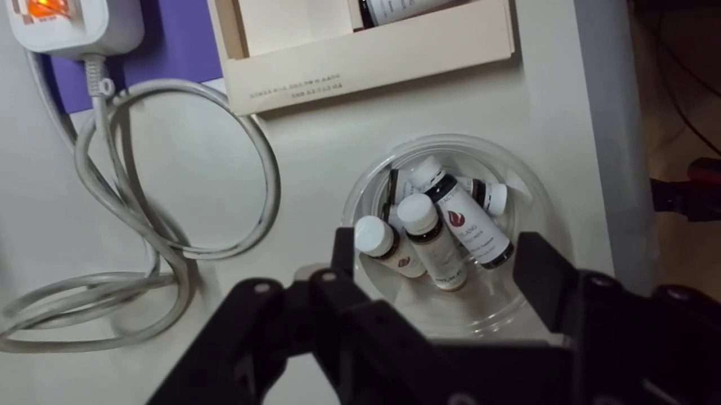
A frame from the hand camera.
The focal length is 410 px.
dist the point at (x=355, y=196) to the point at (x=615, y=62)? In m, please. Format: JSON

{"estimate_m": 0.194}

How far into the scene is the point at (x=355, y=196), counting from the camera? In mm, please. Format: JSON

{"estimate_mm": 304}

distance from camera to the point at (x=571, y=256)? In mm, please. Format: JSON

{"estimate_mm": 292}

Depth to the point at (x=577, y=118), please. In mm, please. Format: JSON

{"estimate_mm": 276}

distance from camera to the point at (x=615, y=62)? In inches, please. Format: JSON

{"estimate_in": 10.6}

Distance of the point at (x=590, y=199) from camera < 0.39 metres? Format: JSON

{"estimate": true}

